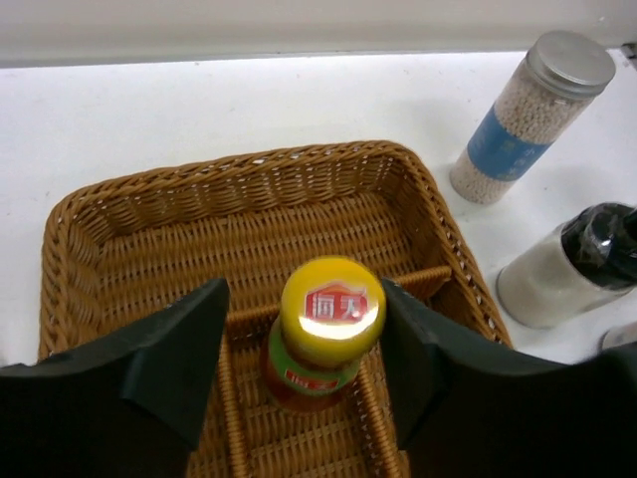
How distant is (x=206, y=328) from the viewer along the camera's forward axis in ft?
0.41

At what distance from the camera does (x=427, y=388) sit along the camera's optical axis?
8.4 cm

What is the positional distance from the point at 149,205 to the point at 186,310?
227mm

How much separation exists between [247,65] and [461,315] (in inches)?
14.23

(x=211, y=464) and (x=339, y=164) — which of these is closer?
(x=211, y=464)

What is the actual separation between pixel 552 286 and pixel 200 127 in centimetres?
35.0

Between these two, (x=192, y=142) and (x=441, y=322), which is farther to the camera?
(x=192, y=142)

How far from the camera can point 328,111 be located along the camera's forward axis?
0.43 metres

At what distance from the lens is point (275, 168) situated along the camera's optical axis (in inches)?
12.50

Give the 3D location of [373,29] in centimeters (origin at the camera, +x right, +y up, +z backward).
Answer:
(7.9, 27.3, -48.9)

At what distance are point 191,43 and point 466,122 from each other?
340mm

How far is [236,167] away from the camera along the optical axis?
308 mm

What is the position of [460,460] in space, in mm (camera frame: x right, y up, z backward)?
(27, -40, -71)

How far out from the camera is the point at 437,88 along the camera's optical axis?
0.46 metres

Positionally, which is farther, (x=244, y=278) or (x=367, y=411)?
(x=244, y=278)

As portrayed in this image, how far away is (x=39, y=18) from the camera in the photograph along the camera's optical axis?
1.367 feet

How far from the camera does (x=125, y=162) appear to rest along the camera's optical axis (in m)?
0.37
